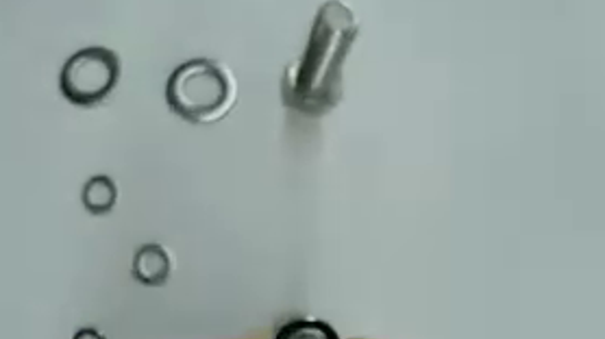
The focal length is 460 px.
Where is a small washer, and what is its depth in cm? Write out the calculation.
Position in the image: (186, 107)
Edges: (187, 119), (217, 60)
Size in the image = √((217 - 187)² + (119 - 60)²) = 66 px
True size ≈ 3.5 cm
Depth = focal length × true size / size in the image = 460 × 3.5 / 66 = 24.4 cm
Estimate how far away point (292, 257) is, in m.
0.21
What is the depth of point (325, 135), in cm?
23.6
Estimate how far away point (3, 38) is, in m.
0.23
